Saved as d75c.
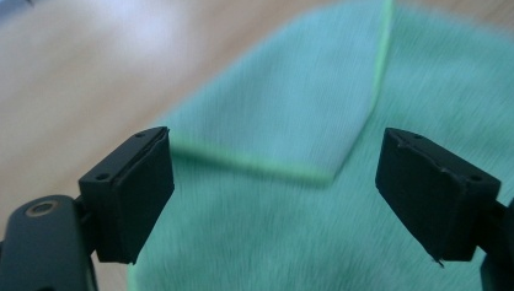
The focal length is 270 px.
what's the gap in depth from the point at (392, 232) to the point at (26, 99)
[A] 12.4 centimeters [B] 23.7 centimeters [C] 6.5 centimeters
[C]
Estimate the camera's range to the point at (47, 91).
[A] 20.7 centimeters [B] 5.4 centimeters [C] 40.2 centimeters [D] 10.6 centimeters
[A]
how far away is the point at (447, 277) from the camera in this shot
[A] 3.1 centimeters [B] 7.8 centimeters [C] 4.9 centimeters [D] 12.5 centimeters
[D]
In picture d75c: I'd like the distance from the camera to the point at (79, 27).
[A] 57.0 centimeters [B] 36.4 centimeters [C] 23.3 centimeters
[C]
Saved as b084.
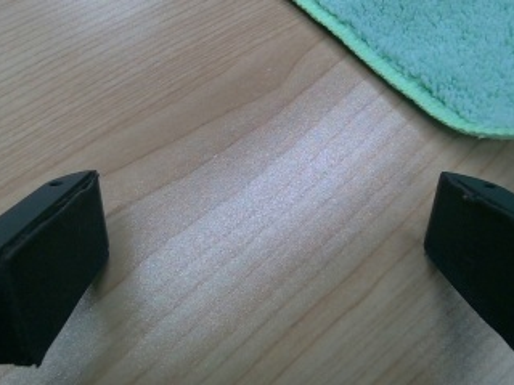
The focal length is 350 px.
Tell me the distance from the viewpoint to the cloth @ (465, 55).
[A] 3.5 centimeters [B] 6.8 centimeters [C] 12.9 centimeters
[C]
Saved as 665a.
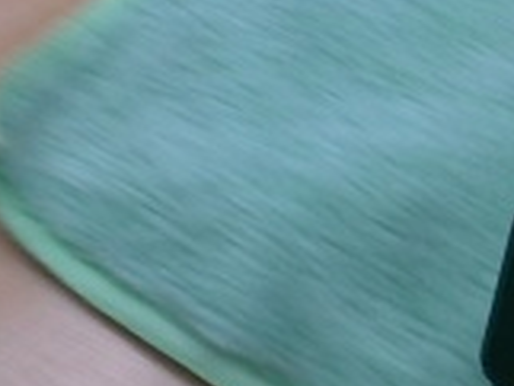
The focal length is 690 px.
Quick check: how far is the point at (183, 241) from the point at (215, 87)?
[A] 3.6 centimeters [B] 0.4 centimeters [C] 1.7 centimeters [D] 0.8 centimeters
[A]
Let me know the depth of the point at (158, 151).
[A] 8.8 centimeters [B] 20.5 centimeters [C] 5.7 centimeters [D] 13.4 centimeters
[D]
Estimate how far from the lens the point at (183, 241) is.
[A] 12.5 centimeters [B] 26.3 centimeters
[A]
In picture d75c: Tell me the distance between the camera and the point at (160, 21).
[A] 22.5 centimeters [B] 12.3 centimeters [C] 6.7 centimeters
[A]
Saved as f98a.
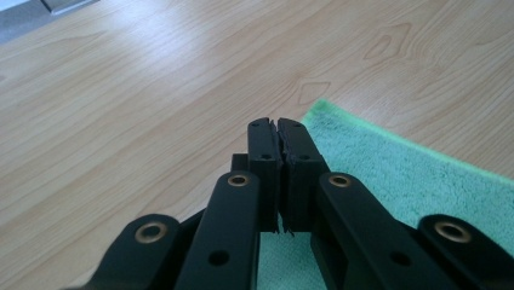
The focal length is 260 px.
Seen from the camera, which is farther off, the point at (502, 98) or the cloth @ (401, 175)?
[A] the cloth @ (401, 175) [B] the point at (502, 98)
[B]
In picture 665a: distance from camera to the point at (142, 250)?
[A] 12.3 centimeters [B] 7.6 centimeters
[A]
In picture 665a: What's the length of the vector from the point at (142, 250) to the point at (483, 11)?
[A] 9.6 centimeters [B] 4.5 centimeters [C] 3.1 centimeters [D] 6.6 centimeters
[A]
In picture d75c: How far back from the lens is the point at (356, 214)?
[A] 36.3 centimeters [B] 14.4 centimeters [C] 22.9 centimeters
[B]
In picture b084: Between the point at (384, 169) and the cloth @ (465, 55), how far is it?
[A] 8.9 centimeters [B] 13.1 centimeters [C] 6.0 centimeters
[C]
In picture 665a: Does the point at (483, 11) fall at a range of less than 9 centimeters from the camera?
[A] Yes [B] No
[B]
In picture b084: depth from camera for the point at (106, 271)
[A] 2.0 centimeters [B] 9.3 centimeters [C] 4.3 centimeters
[B]
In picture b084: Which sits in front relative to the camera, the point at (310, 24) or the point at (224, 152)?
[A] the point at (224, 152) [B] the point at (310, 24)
[A]
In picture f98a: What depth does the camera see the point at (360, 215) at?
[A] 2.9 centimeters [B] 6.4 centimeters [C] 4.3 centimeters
[B]
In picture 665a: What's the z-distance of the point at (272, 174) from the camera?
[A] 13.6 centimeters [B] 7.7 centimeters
[A]
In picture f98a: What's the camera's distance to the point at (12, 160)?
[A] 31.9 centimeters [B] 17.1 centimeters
[B]
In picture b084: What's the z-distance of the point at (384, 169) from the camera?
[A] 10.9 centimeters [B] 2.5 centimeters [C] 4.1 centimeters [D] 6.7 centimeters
[A]
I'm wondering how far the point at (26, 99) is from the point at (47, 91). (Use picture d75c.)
1.6 centimeters
